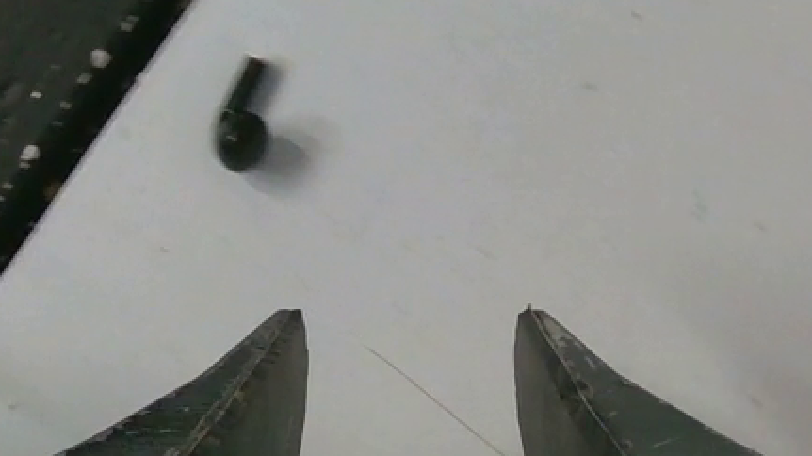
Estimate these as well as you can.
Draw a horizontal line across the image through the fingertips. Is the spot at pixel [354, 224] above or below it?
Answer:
above
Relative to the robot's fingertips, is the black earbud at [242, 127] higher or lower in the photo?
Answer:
higher
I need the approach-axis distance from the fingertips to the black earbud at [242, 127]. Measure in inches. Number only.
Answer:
2.9
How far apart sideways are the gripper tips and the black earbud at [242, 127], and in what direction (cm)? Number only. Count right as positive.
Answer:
-4.4
